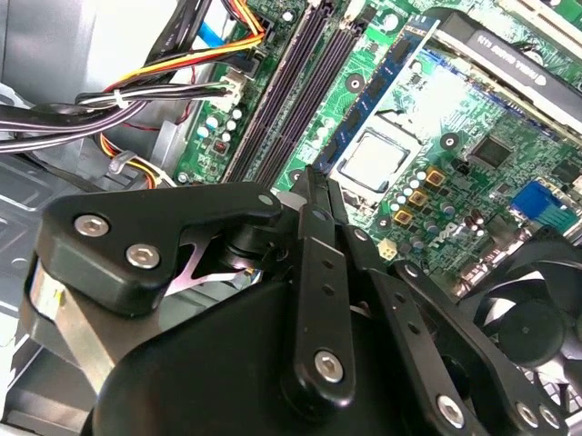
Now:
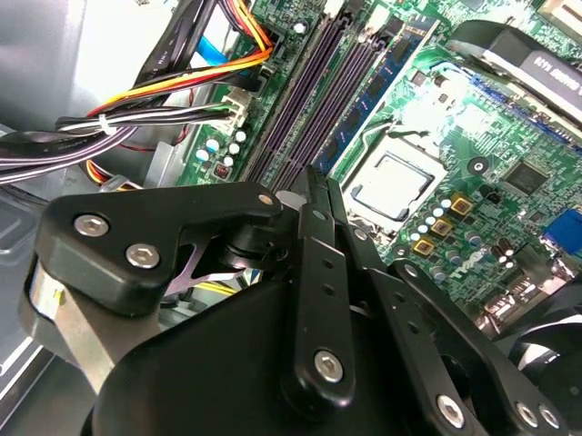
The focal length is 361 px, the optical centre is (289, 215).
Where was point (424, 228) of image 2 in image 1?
[402, 199]
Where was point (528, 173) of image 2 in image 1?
[494, 147]
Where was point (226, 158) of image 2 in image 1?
[224, 134]
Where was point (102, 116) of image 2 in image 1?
[116, 91]
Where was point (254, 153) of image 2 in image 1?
[248, 128]
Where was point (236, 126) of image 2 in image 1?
[233, 105]
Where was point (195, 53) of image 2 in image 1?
[197, 36]
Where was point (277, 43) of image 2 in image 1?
[268, 28]
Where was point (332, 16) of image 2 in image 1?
[315, 6]
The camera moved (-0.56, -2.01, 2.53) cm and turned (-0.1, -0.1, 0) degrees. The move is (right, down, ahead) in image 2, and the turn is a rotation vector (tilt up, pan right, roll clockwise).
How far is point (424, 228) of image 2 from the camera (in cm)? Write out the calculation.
Match in image 1: (402, 199)
Lens distortion: small
Corrected for the turn = (402, 199) rotated by (0.1, 0.1, 0) degrees = (403, 198)
Shift in y = 198 - 228 = -30 px
Pixels from centre = 198 - 215 = -17 px
Depth = (focal length · move down - pixels from centre · move ahead) / shift = (361 · (-2.01) - (-17) · 2.53) / (-30) = (-725.61 - (-43.01)) / (-30) = -682.6 / (-30) = 22.8 cm
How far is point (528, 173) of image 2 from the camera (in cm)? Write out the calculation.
Match in image 1: (494, 147)
Lens distortion: small
Corrected for the turn = (494, 147) rotated by (0.1, 0.1, 0) degrees = (495, 146)
Shift in x = 495 - 528 = -33 px
Pixels from centre = 495 - 289 = 206 px
Depth = (focal length · move right - pixels from centre · move ahead) / shift = (361 · (-0.56) - 206 · 2.53) / (-33) = (-202.16 - 521.18) / (-33) = -723.34 / (-33) = 21.9 cm
